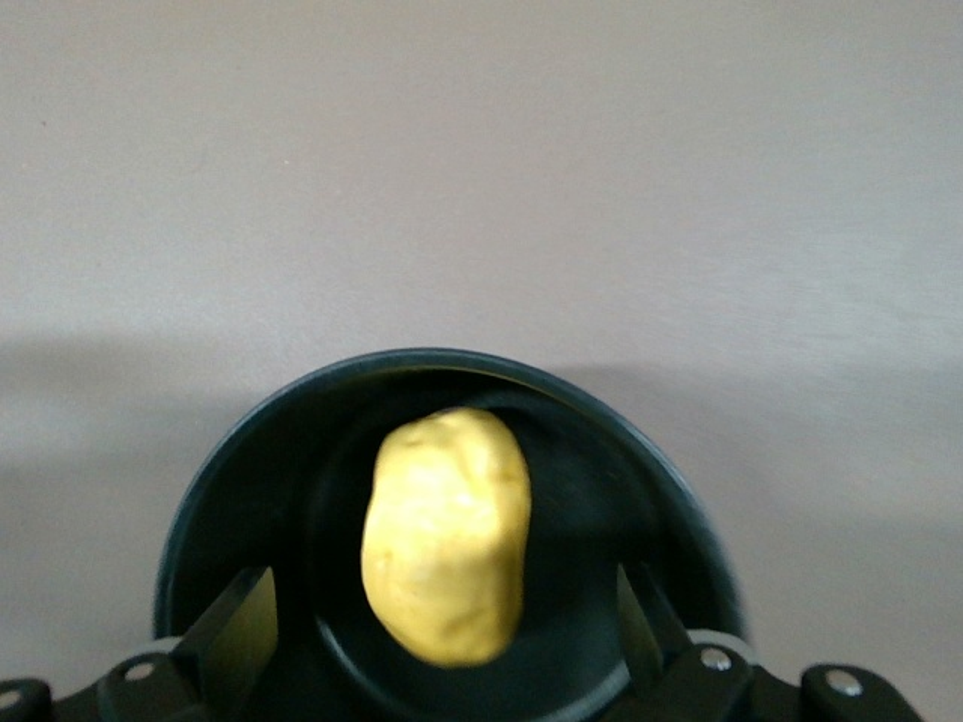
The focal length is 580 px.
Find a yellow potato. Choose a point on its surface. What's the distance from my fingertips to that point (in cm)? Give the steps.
Where the fingertips would meet: at (446, 575), depth: about 16.4 cm
Yellow potato: at (446, 522), depth: about 17.6 cm
Forward = object depth - fingertip depth = 17.6 - 16.4 = 1.2 cm
Right of the fingertips: about -0.1 cm
Down from the fingertips: about -1.2 cm
Straight-line distance = sqrt(forward^2 + right^2 + down^2) = sqrt(1.2^2 + (-0.1)^2 + (-1.2)^2) = 1.7 cm
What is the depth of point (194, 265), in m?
0.264
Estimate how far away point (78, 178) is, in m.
0.274
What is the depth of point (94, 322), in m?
0.271
